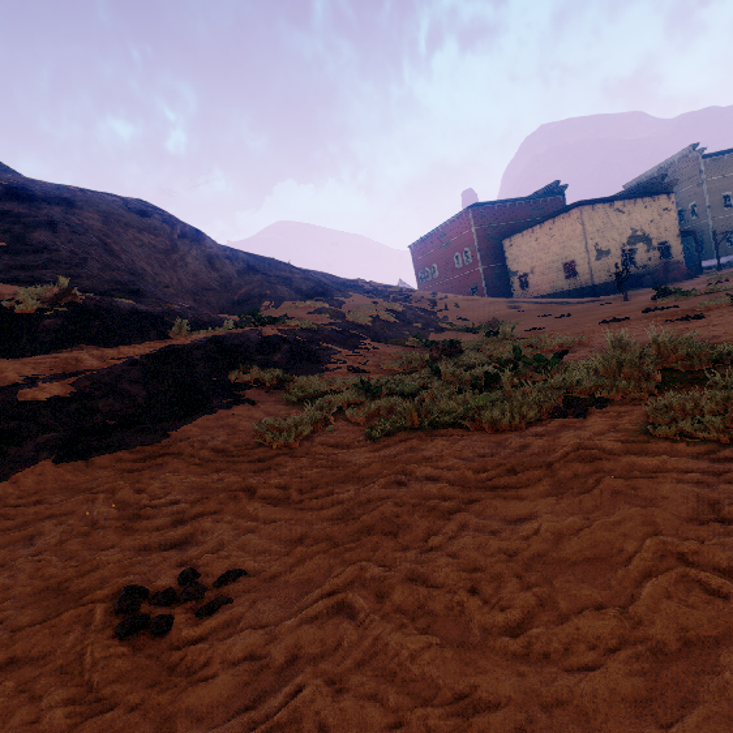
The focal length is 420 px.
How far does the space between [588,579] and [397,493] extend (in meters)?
1.48

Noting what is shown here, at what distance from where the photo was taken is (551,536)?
2040 millimetres

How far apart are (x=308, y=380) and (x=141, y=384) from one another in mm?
2754

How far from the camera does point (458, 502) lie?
2.64 meters

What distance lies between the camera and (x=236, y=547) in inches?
107

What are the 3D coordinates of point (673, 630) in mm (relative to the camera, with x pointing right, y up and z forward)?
(1025, -879, 1357)

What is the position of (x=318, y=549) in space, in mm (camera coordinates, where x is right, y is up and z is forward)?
(-266, -1049, 2427)

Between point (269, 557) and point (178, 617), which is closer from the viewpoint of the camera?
point (178, 617)

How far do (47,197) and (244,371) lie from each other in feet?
46.9

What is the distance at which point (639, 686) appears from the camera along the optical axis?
1.22 metres

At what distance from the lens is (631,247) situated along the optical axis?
106 ft

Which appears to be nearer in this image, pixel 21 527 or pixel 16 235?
pixel 21 527

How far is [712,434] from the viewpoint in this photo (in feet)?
8.68

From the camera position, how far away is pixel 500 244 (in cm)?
4207

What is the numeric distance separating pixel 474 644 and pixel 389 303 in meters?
21.1

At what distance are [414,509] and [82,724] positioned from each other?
1768 mm

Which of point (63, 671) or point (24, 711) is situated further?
point (63, 671)

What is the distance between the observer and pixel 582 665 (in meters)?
1.34

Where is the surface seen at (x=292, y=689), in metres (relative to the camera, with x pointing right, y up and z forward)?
(-0.26, -1.15, 1.52)

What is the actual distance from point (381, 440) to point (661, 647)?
3233 mm

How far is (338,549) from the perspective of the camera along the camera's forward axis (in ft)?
7.87

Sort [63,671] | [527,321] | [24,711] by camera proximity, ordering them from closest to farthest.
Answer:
1. [24,711]
2. [63,671]
3. [527,321]

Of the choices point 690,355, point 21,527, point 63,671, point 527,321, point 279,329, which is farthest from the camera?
point 527,321
